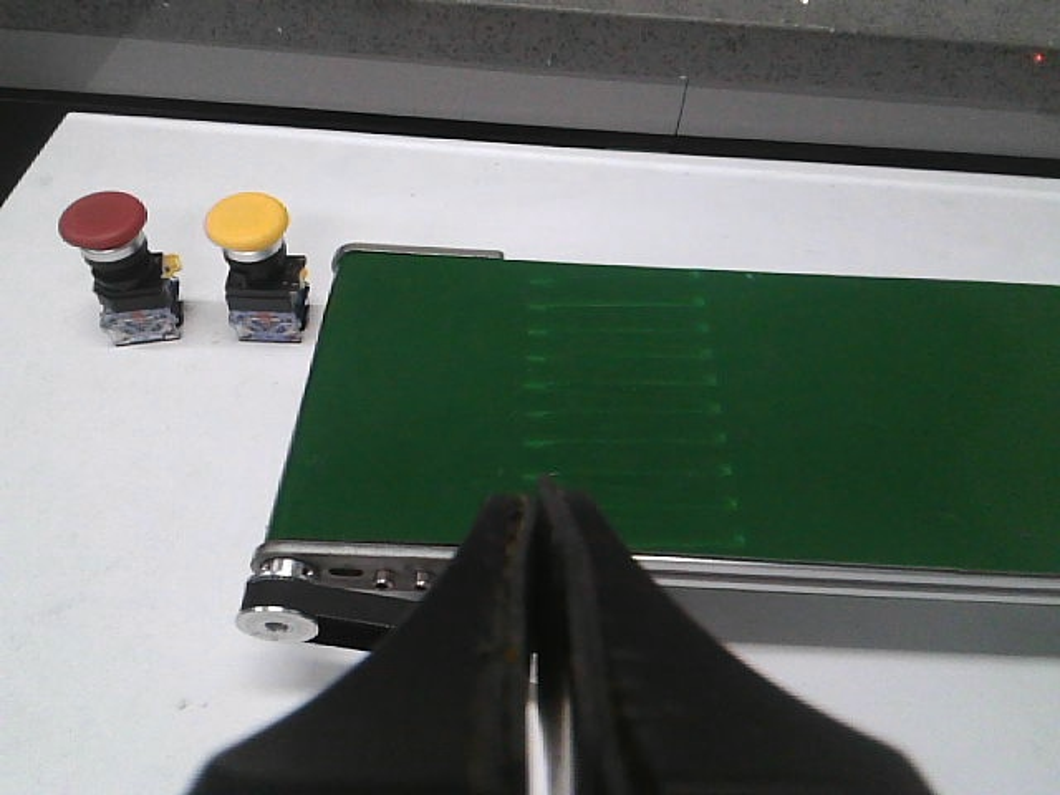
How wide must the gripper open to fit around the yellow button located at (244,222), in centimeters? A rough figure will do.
It's about 4 cm across.
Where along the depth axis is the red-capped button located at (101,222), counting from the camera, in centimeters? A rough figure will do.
It's about 38 cm away.
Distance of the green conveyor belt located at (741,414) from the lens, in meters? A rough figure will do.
It's 0.33 m away.
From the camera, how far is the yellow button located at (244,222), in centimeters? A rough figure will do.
Approximately 38 cm.
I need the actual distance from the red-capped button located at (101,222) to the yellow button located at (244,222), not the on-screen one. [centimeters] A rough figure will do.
~6 cm
